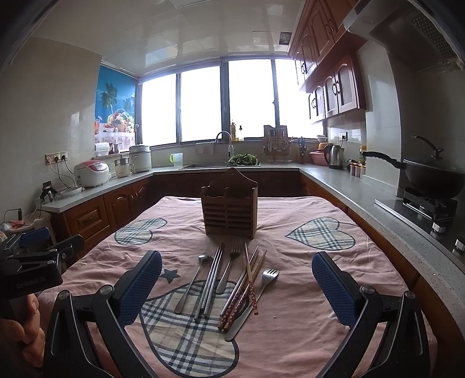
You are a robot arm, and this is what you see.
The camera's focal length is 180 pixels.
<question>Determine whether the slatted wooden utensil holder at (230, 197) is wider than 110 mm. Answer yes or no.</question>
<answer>Yes</answer>
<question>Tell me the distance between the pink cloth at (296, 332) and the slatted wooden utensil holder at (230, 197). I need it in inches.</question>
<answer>13.9 in</answer>
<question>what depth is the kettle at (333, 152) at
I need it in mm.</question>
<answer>1442 mm</answer>
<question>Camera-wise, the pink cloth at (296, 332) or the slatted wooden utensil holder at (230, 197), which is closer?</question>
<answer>The pink cloth</answer>
